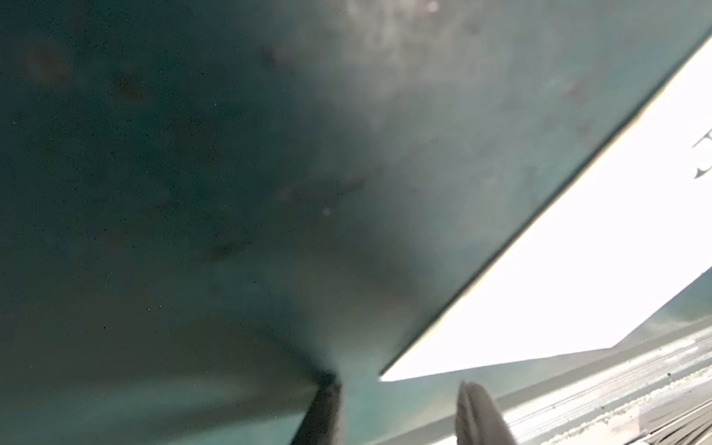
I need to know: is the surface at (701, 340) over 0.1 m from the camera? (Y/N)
Y
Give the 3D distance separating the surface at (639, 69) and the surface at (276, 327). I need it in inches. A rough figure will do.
2 in
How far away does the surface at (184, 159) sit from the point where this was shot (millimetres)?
46 mm
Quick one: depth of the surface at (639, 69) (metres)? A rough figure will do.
0.06 m
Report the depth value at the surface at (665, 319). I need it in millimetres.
176 mm
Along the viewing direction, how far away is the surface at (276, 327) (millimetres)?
74 mm
